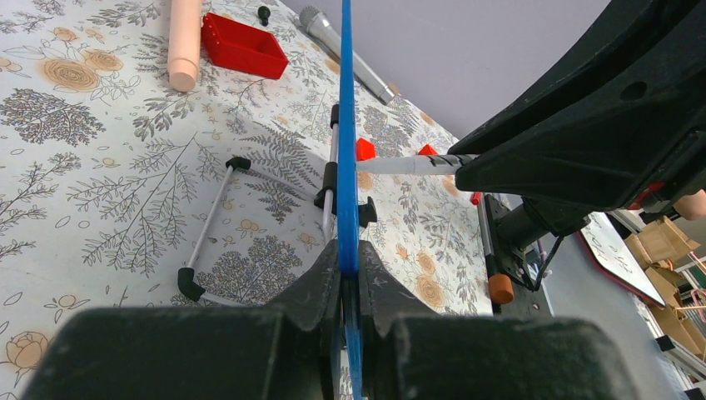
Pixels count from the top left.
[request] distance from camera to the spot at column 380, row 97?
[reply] 691 mm
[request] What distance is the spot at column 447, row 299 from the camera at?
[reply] 426 mm
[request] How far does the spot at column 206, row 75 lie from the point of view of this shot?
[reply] 419 mm
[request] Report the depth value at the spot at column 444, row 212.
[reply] 558 mm
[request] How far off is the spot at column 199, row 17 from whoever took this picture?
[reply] 434 mm
